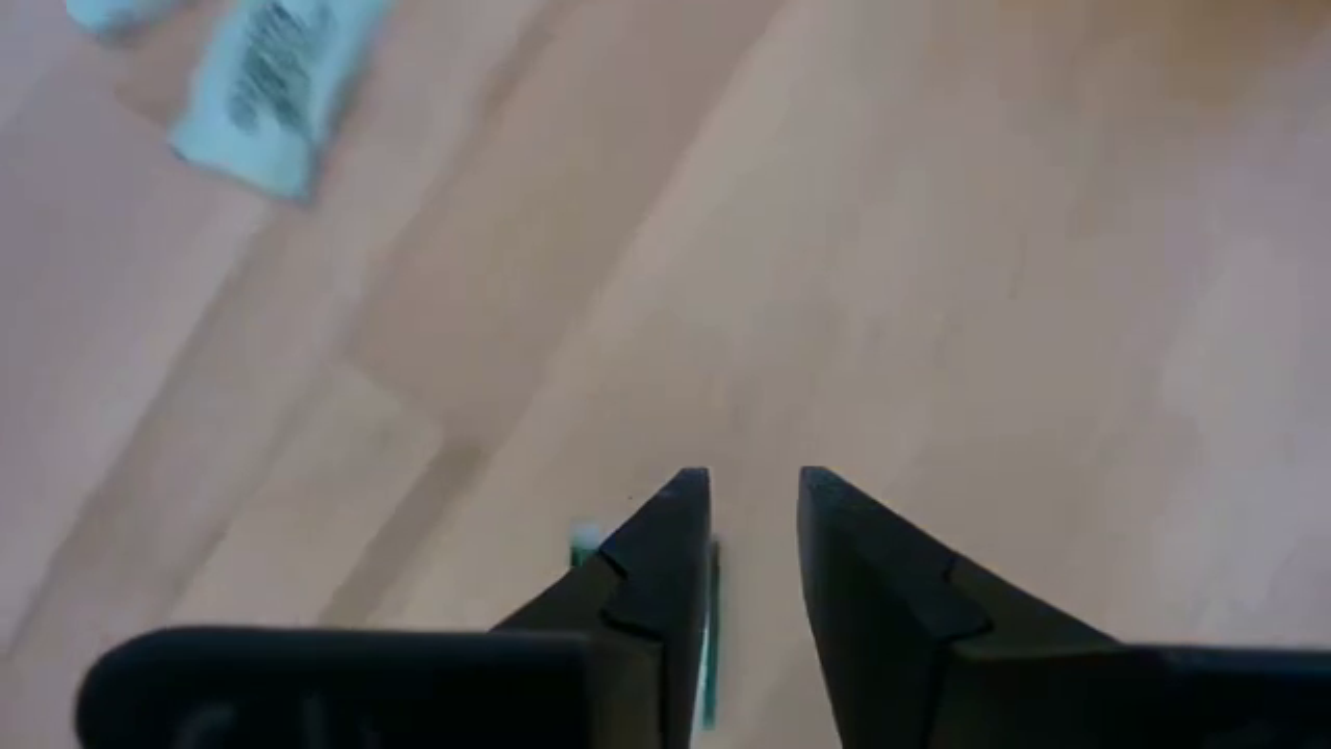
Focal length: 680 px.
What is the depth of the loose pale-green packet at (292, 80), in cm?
16.2
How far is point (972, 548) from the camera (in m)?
0.18
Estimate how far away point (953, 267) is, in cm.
18.1
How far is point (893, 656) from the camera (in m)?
0.07
